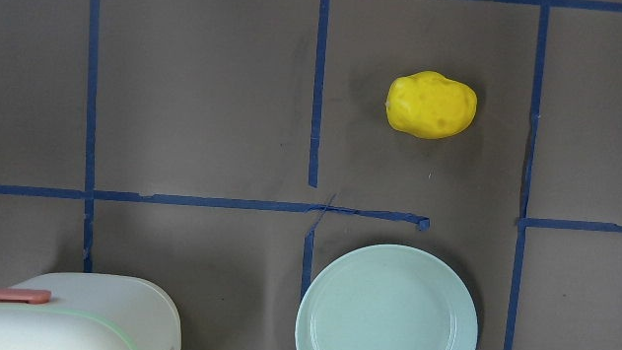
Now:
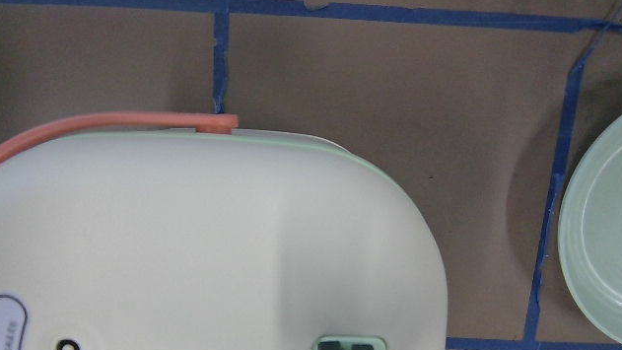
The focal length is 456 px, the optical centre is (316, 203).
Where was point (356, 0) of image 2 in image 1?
[170, 193]
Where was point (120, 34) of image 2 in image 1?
[28, 210]
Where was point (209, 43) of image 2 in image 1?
[81, 217]
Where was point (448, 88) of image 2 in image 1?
[230, 244]
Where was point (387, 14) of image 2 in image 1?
[190, 201]
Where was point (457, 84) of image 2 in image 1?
[236, 242]
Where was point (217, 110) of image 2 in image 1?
[85, 257]
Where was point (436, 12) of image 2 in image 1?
[219, 200]
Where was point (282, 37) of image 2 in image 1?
[126, 214]
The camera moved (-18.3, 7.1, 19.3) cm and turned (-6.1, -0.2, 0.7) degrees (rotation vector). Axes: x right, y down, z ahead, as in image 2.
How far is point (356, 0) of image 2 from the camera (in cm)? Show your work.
In image 1: (170, 193)
Lens distortion: small
With the camera's turn undone = (170, 193) rotated by (6.1, 0.2, -0.7) degrees = (170, 146)
Shift in x = 170 - 356 = -186 px
Pixels from centre = 170 - 316 = -146 px
Depth = (focal length * move right - pixels from centre * move ahead) / shift = (456 * (-18.3) - (-146) * 19.3) / (-186) = (-8344.8 - (-2817.8)) / (-186) = -5527 / (-186) = 29.7 cm
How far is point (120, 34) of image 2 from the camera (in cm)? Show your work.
In image 1: (28, 210)
Lens distortion: small
With the camera's turn undone = (28, 210) rotated by (6.1, 0.2, -0.7) degrees = (29, 165)
Shift in y = 165 - 34 = 131 px
Pixels from centre = 165 - 203 = -38 px
Depth = (focal length * move down - pixels from centre * move ahead) / shift = (456 * 7.1 - (-38) * 19.3) / 131 = (3237.6 - (-733.4)) / 131 = 3971 / 131 = 30.3 cm
